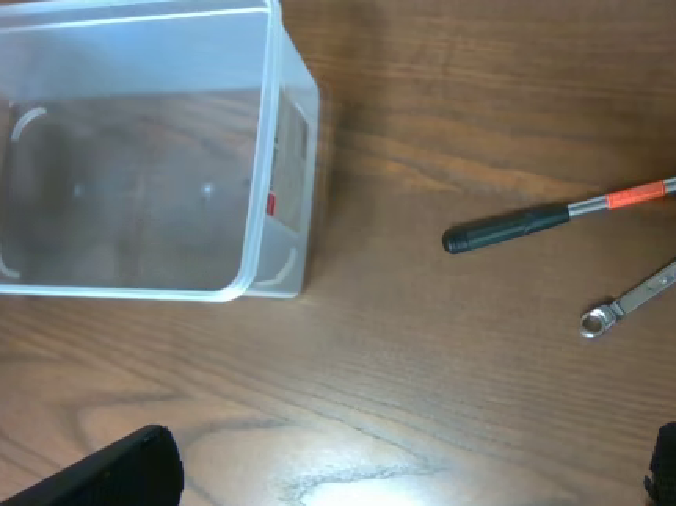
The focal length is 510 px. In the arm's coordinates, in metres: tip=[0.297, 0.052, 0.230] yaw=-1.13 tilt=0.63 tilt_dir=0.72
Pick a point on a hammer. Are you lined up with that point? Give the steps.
Hammer: pixel (471, 235)
Where the gripper would land if lowered straight down: (481, 396)
Error right in the picture ≈ -0.005 m
Error up in the picture ≈ 0.104 m
Picture right, in the arm's axes = (cos(yaw), sin(yaw)) = (cos(-1.13), sin(-1.13)) = (0.427, -0.904)
Picture up, in the arm's axes = (-sin(yaw), cos(yaw)) = (0.904, 0.427)
Move = error right × picture right + error up × picture up = -0.005 × (0.427, -0.904) + 0.104 × (0.904, 0.427) = (0.092, 0.049) m
Goal = tip + move = (0.297, 0.052) + (0.092, 0.049) = (0.389, 0.101) m
Length of the move = √(0.092² + 0.049²) = 0.104 m
Lined up (within 0.02 m)? 0.104 ≥ 0.02, so no
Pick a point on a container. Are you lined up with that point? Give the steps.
Container: pixel (113, 116)
Where the gripper would land if lowered straight down: (481, 396)
Error right in the picture ≈ -0.296 m
Error up in the picture ≈ 0.221 m
Picture right, in the arm's axes = (cos(yaw), sin(yaw)) = (cos(-1.13), sin(-1.13)) = (0.427, -0.904)
Picture up, in the arm's axes = (-sin(yaw), cos(yaw)) = (0.904, 0.427)
Move = error right × picture right + error up × picture up = -0.296 × (0.427, -0.904) + 0.221 × (0.904, 0.427) = (0.073, 0.362) m
Goal = tip + move = (0.297, 0.052) + (0.073, 0.362) = (0.370, 0.414) m
Length of the move = √(0.073² + 0.362²) = 0.369 m
Lined up (within 0.02 m)? 0.369 ≥ 0.02, so no
